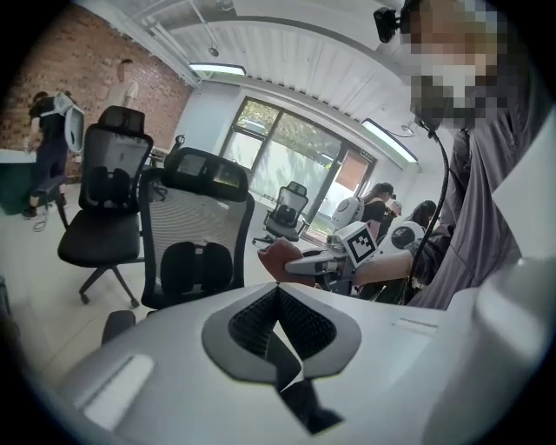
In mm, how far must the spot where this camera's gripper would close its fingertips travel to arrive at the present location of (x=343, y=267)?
176

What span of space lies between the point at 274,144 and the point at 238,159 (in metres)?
0.912

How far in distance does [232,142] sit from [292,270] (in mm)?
3415

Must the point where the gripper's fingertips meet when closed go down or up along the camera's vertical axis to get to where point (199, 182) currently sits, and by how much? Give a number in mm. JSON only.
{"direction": "up", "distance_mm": 198}

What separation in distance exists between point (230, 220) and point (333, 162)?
294.5 cm

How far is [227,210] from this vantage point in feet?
1.941

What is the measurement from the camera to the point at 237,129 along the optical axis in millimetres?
2721

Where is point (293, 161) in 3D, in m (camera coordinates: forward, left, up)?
(2.856, -0.337, 1.306)

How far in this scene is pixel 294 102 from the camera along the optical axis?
7.303 ft

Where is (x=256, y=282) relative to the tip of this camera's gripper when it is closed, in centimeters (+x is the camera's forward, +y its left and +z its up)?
(120.5, 24.2, -64.3)

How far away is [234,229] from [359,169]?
10.745ft

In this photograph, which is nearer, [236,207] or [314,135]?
[236,207]

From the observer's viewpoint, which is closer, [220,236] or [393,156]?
[220,236]

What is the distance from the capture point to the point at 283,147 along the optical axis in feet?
9.160

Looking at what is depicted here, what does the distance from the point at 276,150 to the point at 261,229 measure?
6.032 feet

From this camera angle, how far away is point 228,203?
0.588 meters

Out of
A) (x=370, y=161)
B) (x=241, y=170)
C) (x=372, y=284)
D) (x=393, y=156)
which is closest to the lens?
(x=241, y=170)

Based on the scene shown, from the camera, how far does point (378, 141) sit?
218.2 centimetres

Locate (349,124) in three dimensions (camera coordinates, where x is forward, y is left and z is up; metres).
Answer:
(2.161, -1.458, 1.918)

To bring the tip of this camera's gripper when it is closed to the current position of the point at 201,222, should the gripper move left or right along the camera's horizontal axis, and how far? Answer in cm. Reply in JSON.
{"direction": "left", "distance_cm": 32.8}

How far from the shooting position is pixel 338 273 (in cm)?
24.2

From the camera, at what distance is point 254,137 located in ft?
9.068

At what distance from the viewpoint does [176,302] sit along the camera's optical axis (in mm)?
422

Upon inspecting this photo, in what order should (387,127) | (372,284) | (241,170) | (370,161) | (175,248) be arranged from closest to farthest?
(175,248) < (241,170) < (372,284) < (387,127) < (370,161)

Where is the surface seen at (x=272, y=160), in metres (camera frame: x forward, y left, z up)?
(2.880, 0.142, 1.336)

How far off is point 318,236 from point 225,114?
3674 millimetres

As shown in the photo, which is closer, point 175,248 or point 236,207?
point 175,248
